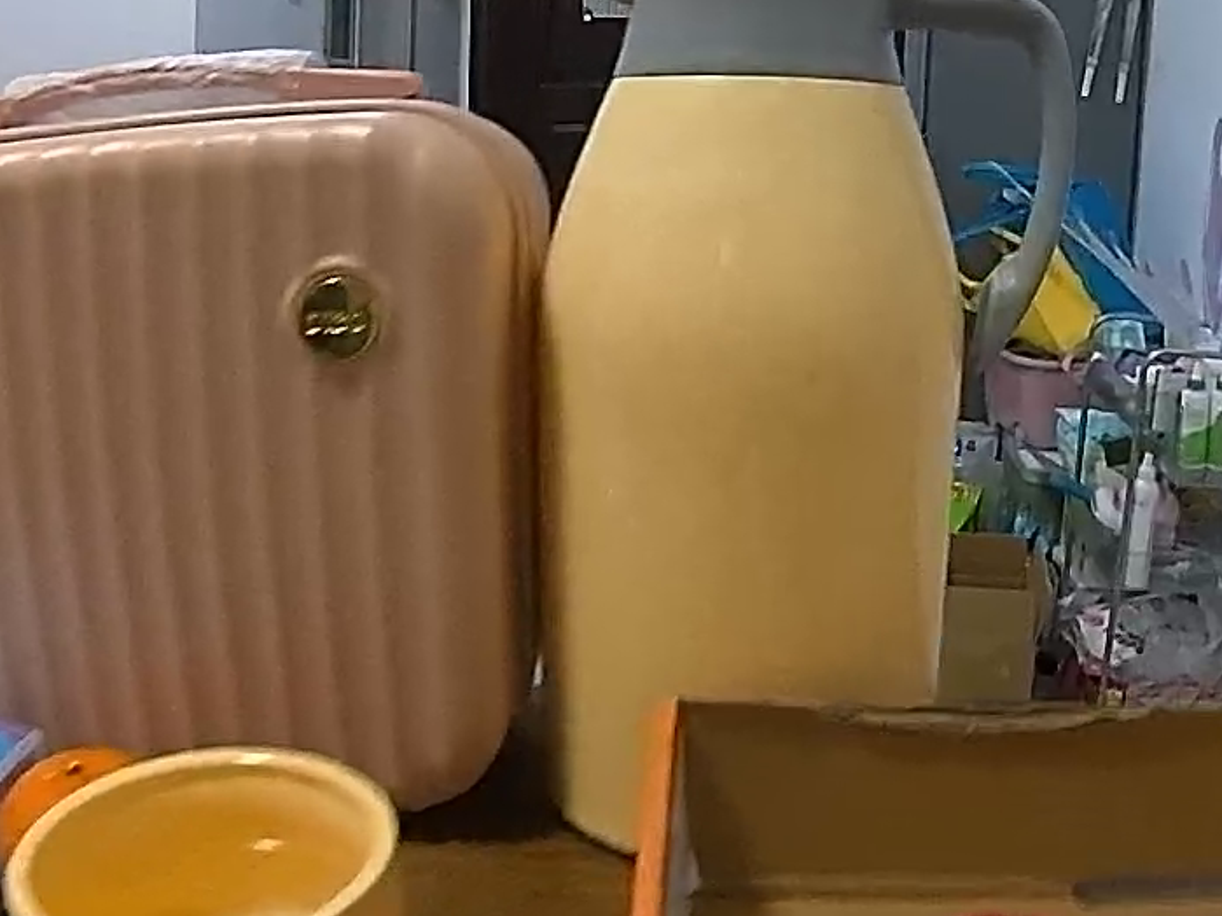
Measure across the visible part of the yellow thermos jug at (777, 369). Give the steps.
True span ≈ 13.6 cm
Edge pixels: (543, 343), (965, 391)
Span in pixels = √((965 − 543)² + (391 − 343)²) = 425 px
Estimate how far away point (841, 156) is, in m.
0.370
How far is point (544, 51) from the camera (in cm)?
428.6
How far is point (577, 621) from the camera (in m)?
0.416
